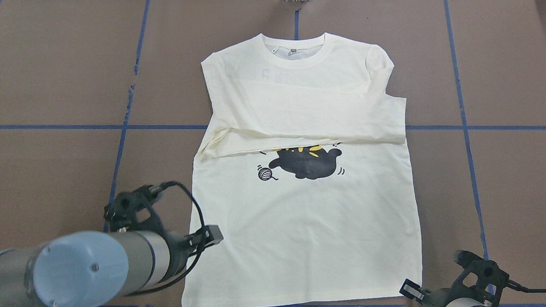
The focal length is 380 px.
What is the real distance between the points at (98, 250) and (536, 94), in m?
0.995
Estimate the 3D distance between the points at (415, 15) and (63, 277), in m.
0.995
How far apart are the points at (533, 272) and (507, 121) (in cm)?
34.9
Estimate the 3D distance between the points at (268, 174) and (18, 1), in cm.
84.8
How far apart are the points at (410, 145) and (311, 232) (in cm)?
30.9
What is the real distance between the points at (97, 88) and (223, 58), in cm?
31.5
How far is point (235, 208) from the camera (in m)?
0.826
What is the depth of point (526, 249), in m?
0.803
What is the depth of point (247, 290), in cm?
76.7
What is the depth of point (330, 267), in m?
0.786
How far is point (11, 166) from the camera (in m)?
0.855
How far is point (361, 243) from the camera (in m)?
0.800
